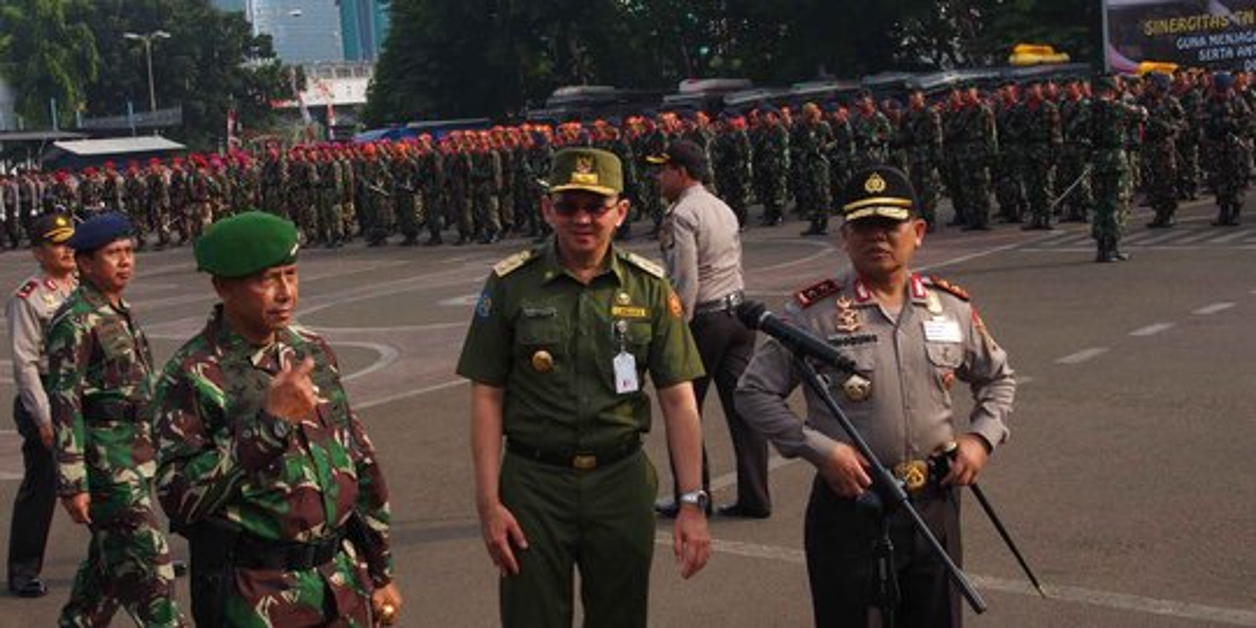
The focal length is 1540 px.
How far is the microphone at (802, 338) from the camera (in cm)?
423.0
